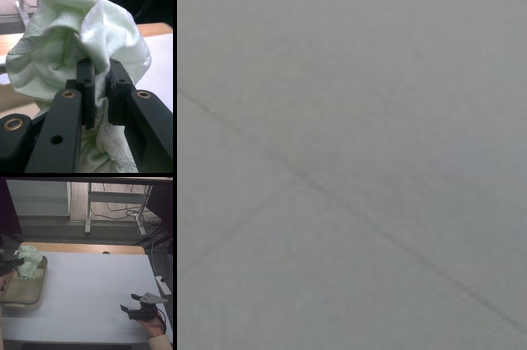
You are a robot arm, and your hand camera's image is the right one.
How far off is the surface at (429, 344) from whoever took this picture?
About 0.171 meters
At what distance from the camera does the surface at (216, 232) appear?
About 0.185 meters
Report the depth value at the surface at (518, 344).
About 0.173 meters
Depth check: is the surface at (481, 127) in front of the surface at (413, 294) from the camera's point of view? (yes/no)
No
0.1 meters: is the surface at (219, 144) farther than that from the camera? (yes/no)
Yes
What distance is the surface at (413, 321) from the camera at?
About 0.174 meters
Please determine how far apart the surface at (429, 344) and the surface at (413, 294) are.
About 0.013 meters
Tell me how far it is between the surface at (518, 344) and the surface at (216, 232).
About 0.076 meters
